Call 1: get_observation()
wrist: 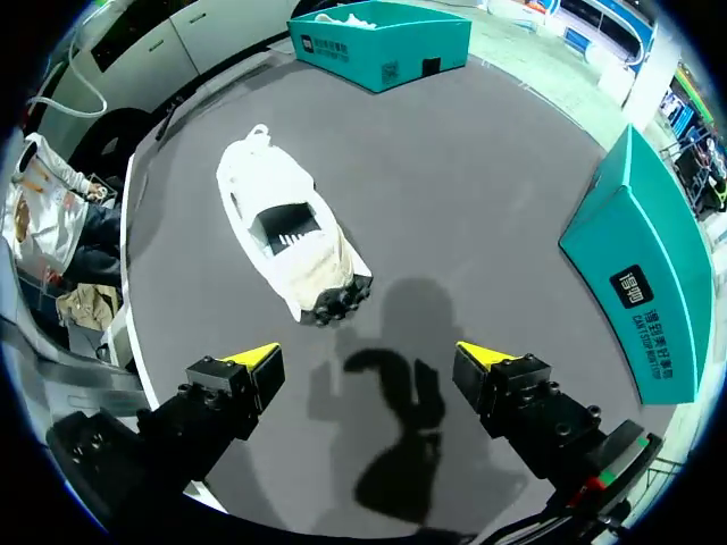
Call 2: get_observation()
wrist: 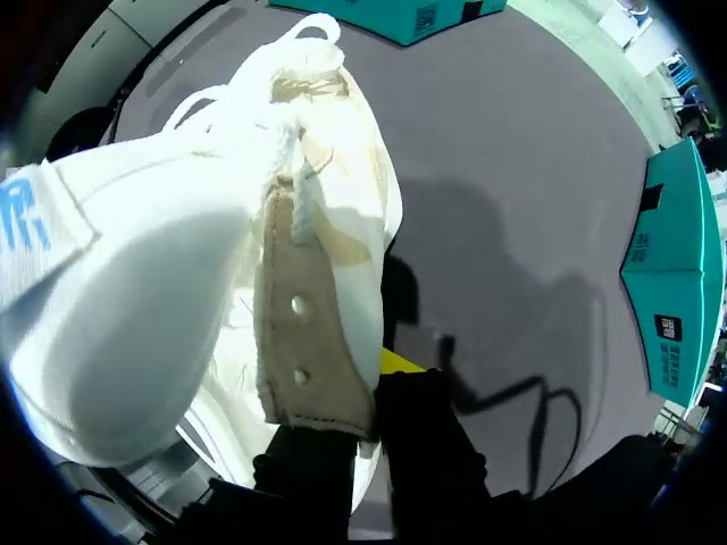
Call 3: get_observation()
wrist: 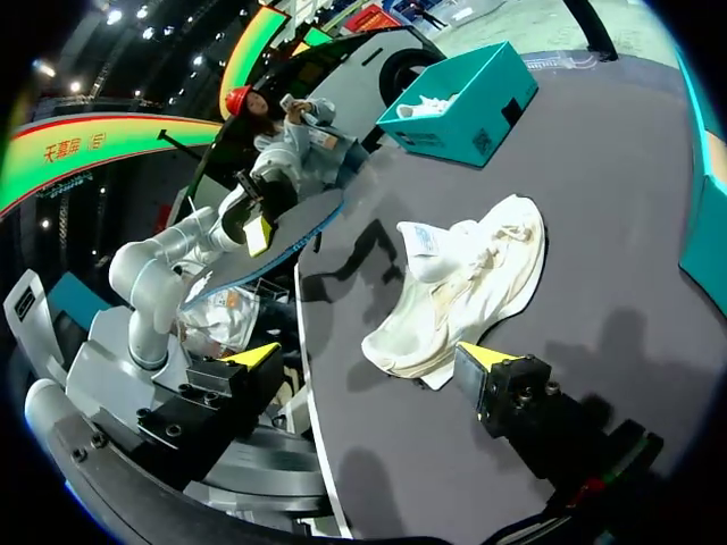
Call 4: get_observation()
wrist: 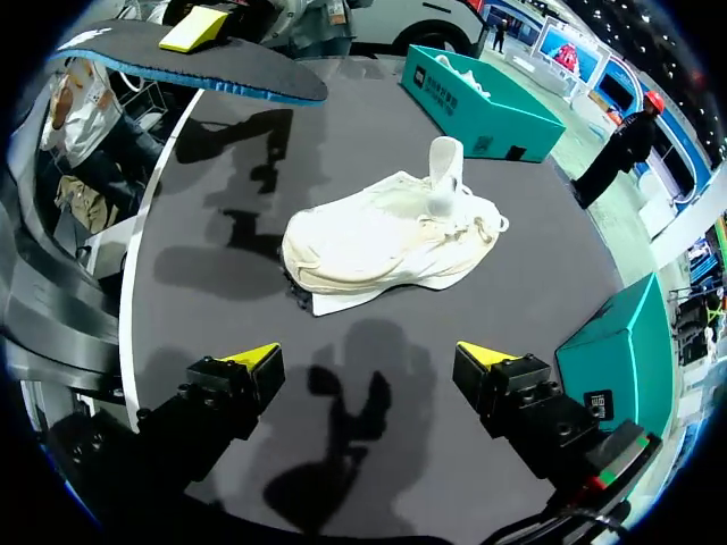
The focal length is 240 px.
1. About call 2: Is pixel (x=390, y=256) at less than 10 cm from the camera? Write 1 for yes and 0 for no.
0
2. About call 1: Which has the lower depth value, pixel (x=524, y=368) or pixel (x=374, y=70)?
Pixel (x=524, y=368).
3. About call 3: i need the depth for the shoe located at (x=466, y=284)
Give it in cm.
23.3 cm.
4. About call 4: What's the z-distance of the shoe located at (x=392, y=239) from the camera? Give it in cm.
20.9 cm.
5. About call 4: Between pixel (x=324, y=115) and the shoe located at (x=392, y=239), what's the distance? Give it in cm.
39.5 cm.
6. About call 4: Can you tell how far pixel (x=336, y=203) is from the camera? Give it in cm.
22.4 cm.
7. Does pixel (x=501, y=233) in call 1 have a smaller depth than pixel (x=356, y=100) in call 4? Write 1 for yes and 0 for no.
1
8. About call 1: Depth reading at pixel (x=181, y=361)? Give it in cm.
23.9 cm.
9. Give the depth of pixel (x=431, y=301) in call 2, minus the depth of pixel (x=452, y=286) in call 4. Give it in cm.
-10.1 cm.
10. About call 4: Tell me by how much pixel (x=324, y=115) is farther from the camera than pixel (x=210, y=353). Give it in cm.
21.9 cm.
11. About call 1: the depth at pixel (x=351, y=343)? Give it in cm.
23.6 cm.
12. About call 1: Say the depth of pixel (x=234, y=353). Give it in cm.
24.0 cm.
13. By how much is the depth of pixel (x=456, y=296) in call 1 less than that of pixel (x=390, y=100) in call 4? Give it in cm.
26.6 cm.
